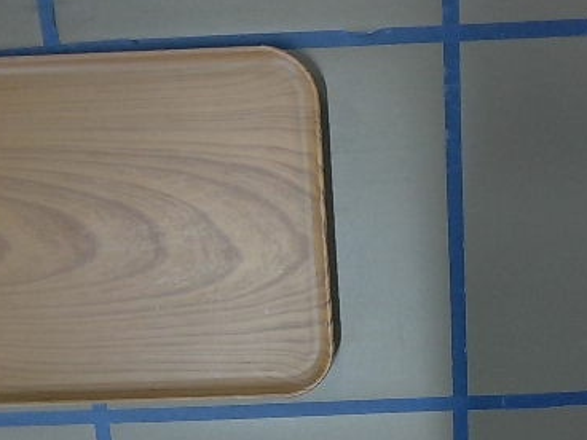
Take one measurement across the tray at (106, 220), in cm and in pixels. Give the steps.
True size ≈ 22.5 cm
Opposite edges: (97, 54), (108, 398)
Size in the image = √((108 − 97)² + (398 − 54)²) = 344 px
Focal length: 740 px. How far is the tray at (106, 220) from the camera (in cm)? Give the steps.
Distance from the camera = focal length × true size ÷ size in the image = 740 × 22.5 ÷ 344 = 48.4 cm
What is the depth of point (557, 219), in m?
0.47
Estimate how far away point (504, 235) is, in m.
0.47
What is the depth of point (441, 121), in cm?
45.8
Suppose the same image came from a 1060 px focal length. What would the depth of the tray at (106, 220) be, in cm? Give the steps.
Distance from the camera = focal length × true size ÷ size in the image = 1060 × 22.5 ÷ 344 = 69.3 cm
